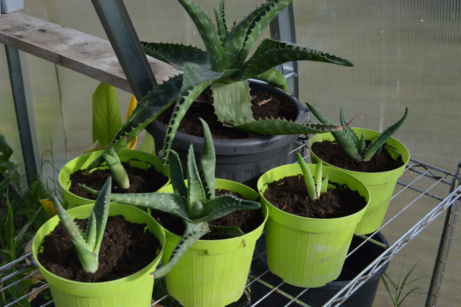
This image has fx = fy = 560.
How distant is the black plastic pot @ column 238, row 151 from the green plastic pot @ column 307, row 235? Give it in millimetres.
I'd say 140 millimetres.
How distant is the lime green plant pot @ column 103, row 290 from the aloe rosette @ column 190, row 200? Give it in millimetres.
I'd say 141 millimetres.
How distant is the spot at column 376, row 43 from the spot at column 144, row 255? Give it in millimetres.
I'd say 684 millimetres.
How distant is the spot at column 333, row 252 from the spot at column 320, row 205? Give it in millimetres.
I'd say 62 millimetres.
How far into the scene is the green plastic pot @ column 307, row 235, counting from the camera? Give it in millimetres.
About 693 millimetres.
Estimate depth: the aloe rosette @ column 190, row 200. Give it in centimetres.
64.7 centimetres from the camera.
